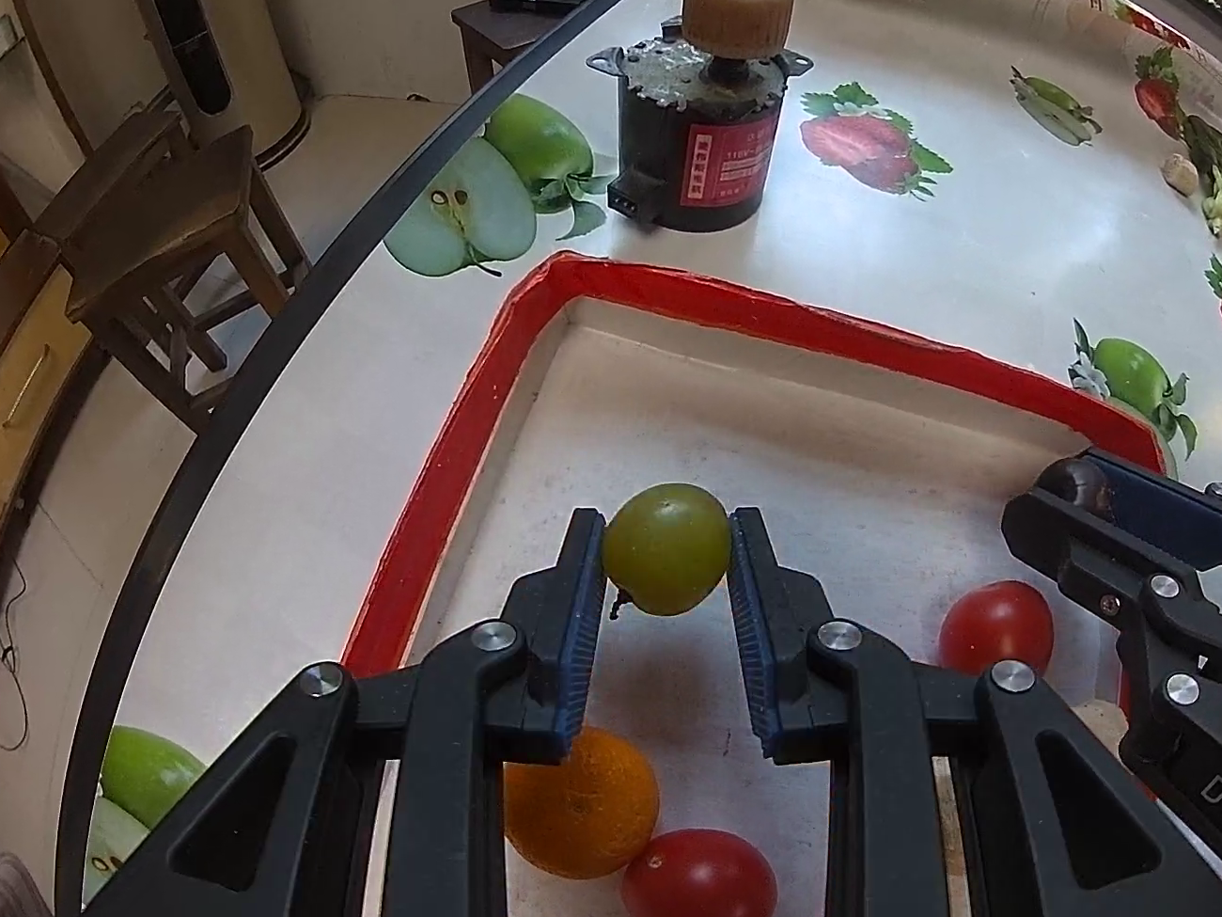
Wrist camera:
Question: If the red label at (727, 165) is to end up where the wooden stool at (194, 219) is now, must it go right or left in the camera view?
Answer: left

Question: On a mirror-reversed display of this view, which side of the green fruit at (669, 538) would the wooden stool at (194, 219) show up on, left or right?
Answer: right

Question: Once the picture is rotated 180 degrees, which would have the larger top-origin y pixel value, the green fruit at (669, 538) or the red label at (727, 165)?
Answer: the red label

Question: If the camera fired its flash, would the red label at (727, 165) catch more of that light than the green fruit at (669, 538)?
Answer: no

